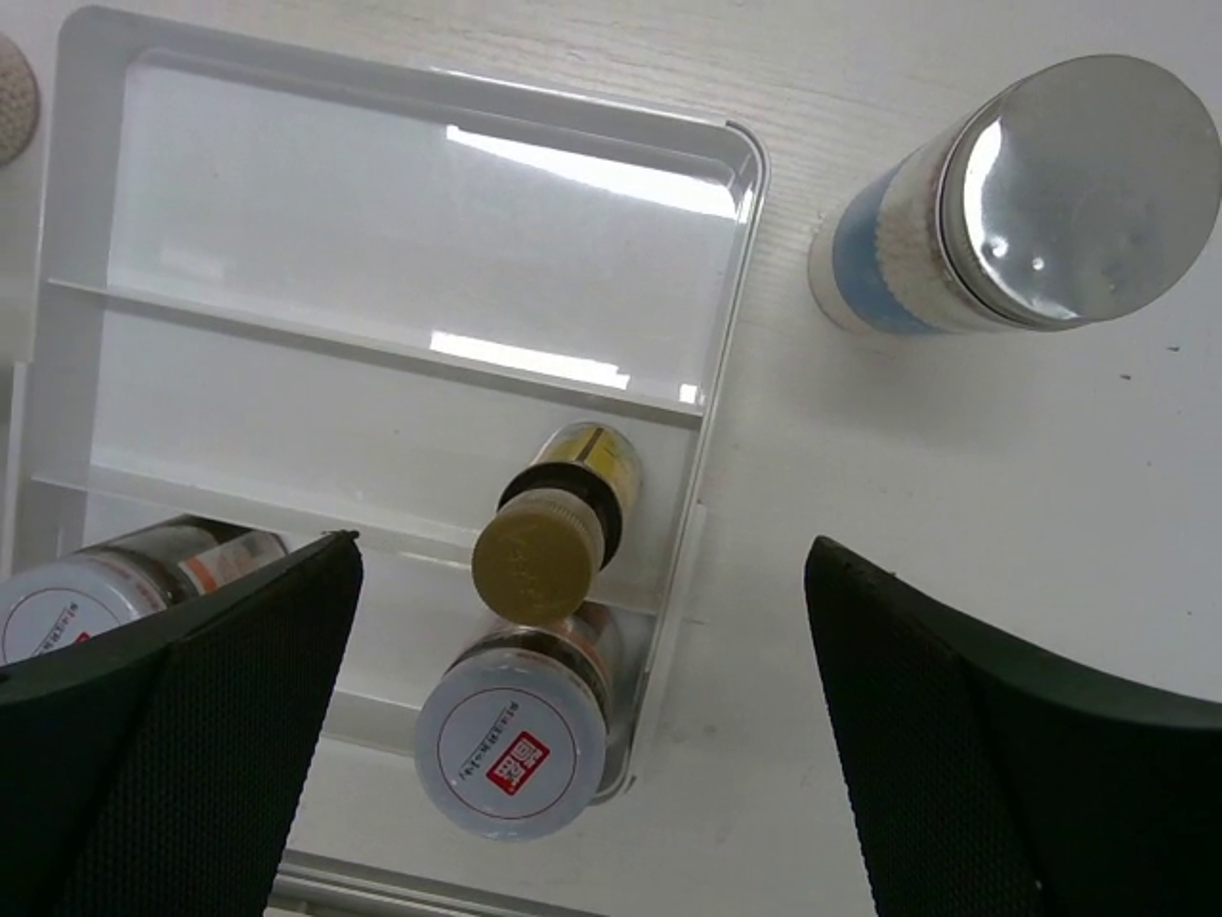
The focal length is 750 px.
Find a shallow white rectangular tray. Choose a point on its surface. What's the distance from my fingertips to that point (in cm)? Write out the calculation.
Where the fingertips would meet: at (579, 553), depth ~ 14.9 cm
Shallow white rectangular tray: at (337, 281), depth ~ 31.4 cm
Ahead = object depth - fingertip depth = 31.4 - 14.9 = 16.5 cm
Right of the fingertips ~ -10.9 cm
Down from the fingertips ~ -9.6 cm
Distance = sqrt(ahead**2 + right**2 + down**2) = sqrt(16.5**2 + (-10.9)**2 + (-9.6)**2) = 22.0 cm
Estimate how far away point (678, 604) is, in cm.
29.4
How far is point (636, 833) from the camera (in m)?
0.355
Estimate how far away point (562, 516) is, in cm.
16.9
